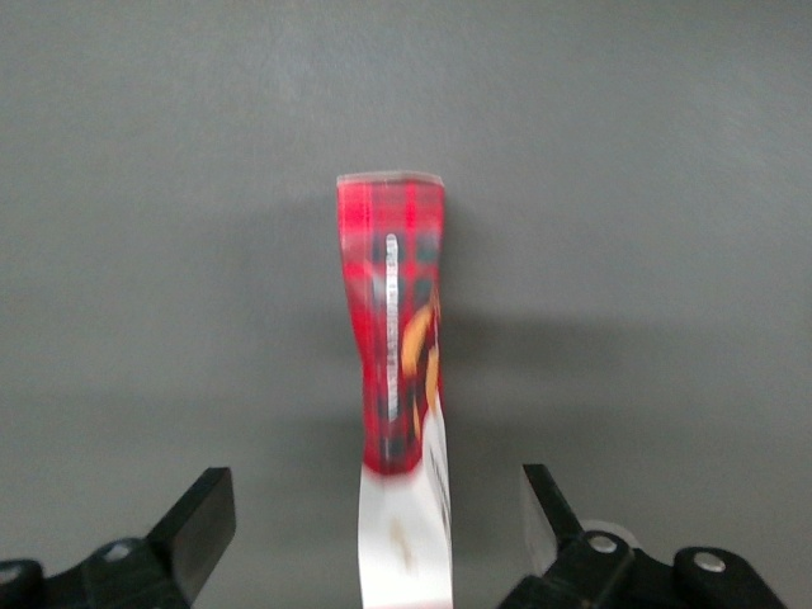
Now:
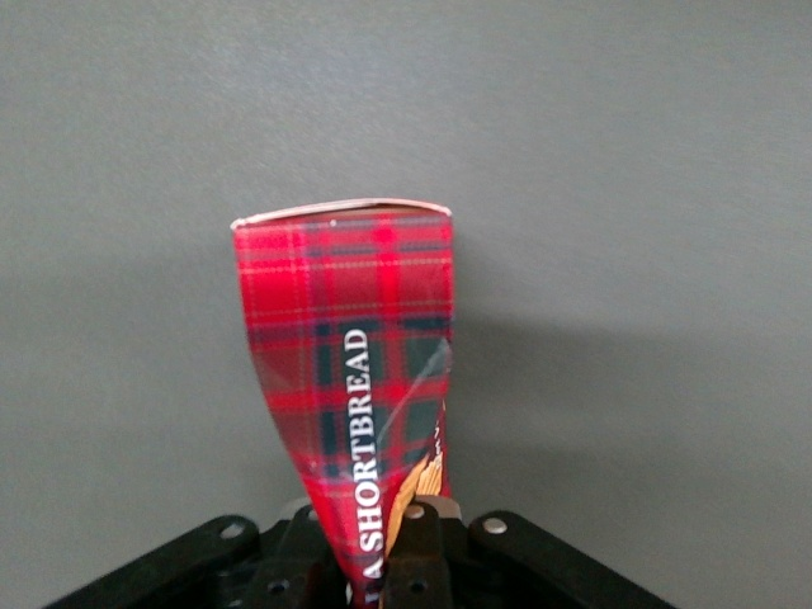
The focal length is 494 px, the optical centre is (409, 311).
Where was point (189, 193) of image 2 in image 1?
[264, 190]
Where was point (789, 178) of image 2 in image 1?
[688, 167]
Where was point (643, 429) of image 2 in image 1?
[590, 350]
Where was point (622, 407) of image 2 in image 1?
[574, 335]
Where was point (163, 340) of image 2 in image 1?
[247, 295]
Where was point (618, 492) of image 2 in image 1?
[574, 396]
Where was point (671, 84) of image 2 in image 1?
[602, 103]
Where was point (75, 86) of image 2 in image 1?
[184, 117]
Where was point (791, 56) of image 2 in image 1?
[684, 82]
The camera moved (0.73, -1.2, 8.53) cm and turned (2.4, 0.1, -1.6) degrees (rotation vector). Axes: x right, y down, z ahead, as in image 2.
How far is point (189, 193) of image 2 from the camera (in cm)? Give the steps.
Match in image 1: (264, 190)
Lens distortion: small
With the camera's turn undone = (264, 190) rotated by (-2.4, -0.1, 1.6) degrees = (268, 208)
Parallax in x = 268 − 189 = 79 px
Pixels from centre = 268 − 409 = -141 px
Depth = (focal length × move right − pixels from centre × move ahead) ÷ parallax = (494 × 0.73 − (-141) × 8.53) ÷ 79 = (360.62 − (-1202.73)) ÷ 79 = 1563.35 ÷ 79 = 19.8 cm
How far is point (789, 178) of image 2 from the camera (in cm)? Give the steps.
Match in image 1: (688, 167)
Lens distortion: small
With the camera's turn undone = (688, 167) rotated by (-2.4, -0.1, 1.6) degrees = (687, 197)
Parallax in x = 687 − 789 = -102 px
Pixels from centre = 687 − 409 = 278 px
Depth = (focal length × move right − pixels from centre × move ahead) ÷ parallax = (494 × 0.73 − 278 × 8.53) ÷ (-102) = (360.62 − 2371.34) ÷ (-102) = -2010.72 ÷ (-102) = 19.7 cm
